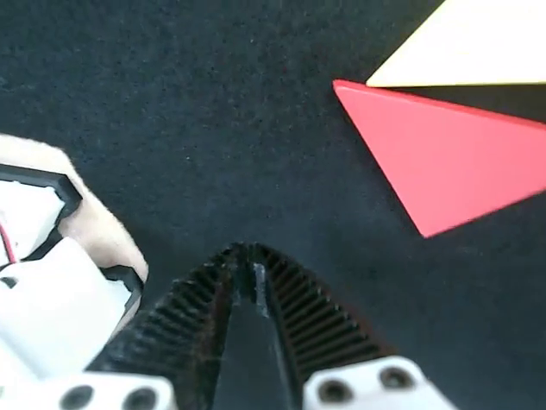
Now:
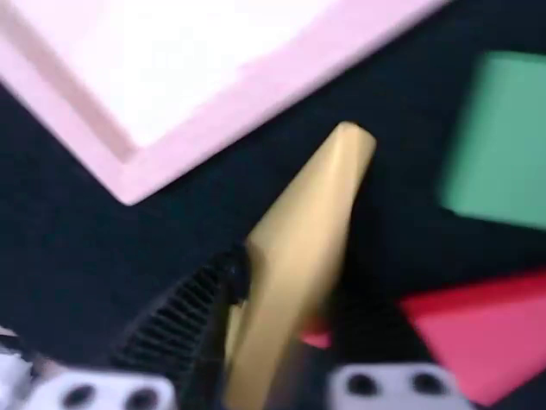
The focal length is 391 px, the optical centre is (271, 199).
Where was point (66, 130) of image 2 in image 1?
out of view
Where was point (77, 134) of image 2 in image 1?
out of view
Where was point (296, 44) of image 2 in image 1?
out of view
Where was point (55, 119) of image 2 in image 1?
out of view
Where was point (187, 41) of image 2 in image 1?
out of view
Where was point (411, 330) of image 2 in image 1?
on the gripper
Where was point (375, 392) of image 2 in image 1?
on the gripper
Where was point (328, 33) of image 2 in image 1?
out of view
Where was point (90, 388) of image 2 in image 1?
on the gripper
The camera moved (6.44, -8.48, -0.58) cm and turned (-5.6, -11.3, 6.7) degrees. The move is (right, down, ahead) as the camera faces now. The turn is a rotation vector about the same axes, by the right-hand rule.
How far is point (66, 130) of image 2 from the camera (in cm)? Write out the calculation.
Same point in image 1: out of view, so can't triangulate
Depth ≈ 10.1 cm
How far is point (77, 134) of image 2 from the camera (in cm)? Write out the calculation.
Same point in image 1: out of view, so can't triangulate
Depth ≈ 10.2 cm
